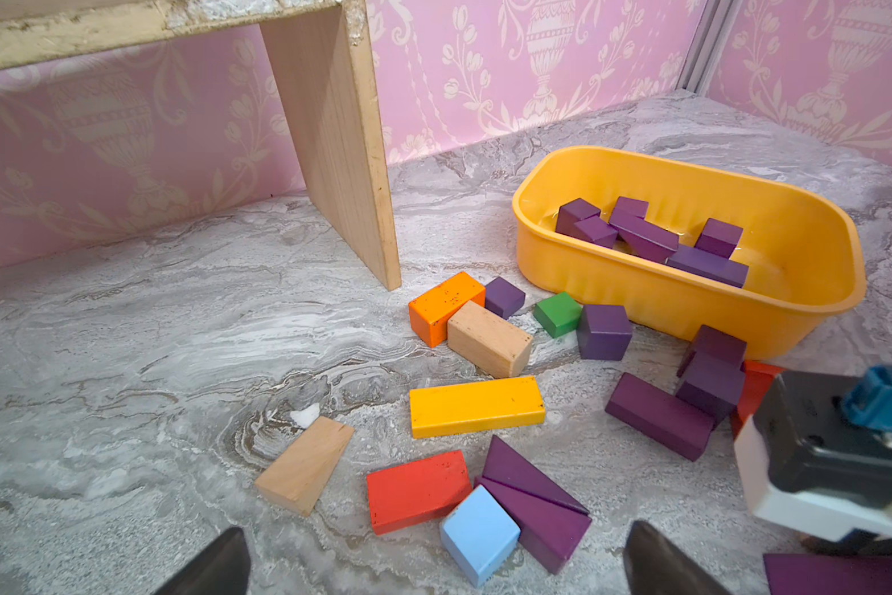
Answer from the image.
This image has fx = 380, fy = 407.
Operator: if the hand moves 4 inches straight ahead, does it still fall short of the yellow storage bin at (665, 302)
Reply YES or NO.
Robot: YES
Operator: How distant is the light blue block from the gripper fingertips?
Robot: 4.5 inches
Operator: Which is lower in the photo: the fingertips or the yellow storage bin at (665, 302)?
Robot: the fingertips
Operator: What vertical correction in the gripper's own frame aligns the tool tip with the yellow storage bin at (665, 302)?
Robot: down: 1.1 inches
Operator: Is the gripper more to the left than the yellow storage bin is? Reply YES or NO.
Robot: YES
